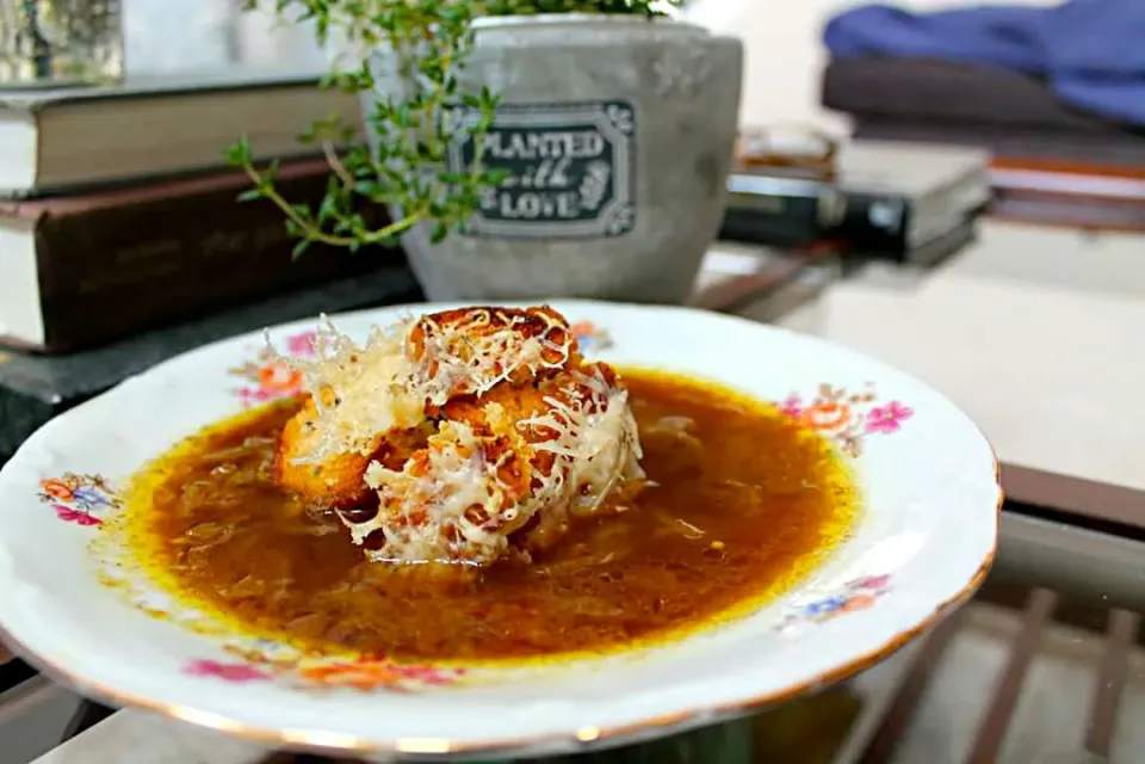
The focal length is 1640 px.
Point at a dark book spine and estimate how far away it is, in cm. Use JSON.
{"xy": [175, 260], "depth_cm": 59.8}
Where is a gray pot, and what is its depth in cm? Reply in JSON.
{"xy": [590, 158], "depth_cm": 57.2}
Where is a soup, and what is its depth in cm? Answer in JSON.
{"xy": [507, 609], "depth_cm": 37.4}
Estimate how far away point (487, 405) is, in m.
0.41
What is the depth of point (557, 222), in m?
0.58
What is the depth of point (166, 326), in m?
0.60
